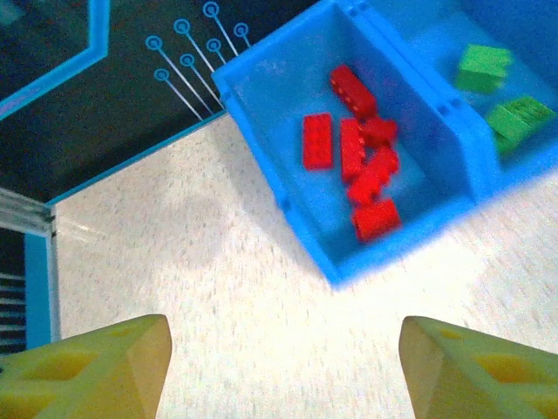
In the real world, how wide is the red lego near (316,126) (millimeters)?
Something like 31 millimeters.
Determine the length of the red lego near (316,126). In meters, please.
It's about 0.065 meters long.
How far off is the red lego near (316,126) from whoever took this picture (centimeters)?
Close to 38.9 centimeters.
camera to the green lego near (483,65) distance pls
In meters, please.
That's 0.338 meters.
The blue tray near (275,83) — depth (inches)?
About 14.9 inches.
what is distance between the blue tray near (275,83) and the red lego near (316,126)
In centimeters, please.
My estimate is 6.6 centimeters.
